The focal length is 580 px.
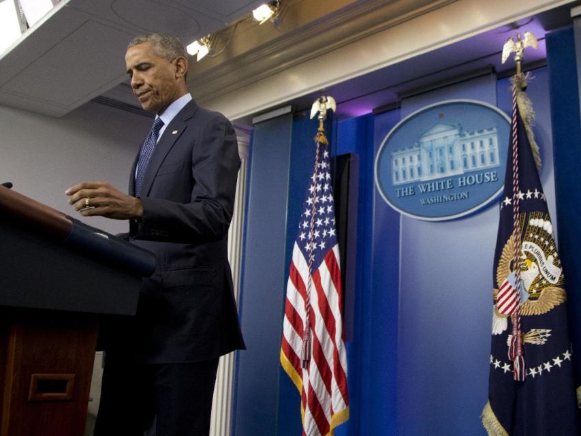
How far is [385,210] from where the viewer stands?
3.44 meters

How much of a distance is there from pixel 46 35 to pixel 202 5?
3.07 ft

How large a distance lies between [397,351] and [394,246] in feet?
1.94

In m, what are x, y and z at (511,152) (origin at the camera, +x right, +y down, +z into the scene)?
(0.95, -0.28, 2.49)

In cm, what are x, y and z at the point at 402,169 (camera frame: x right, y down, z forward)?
(63, -27, 326)

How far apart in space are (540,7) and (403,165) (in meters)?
1.07

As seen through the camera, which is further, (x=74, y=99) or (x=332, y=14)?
(x=74, y=99)

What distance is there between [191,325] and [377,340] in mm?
2290

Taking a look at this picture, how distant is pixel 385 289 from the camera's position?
11.0 feet

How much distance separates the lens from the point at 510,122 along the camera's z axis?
280 centimetres

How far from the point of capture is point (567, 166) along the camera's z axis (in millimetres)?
2376

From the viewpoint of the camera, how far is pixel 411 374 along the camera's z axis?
9.90 ft

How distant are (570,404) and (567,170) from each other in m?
0.92

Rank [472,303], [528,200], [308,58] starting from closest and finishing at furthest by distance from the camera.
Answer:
[528,200]
[472,303]
[308,58]

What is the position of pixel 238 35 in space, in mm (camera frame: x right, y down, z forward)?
(-343, -1197, 3805)

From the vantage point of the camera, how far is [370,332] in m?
3.37

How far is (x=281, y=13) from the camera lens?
3465 mm

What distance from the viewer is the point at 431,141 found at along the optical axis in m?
3.15

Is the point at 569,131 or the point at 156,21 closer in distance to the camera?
the point at 569,131

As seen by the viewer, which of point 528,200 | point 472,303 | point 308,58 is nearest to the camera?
point 528,200

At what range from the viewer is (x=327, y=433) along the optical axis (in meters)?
2.90

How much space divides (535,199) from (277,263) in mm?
1624

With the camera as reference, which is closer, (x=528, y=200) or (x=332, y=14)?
(x=528, y=200)
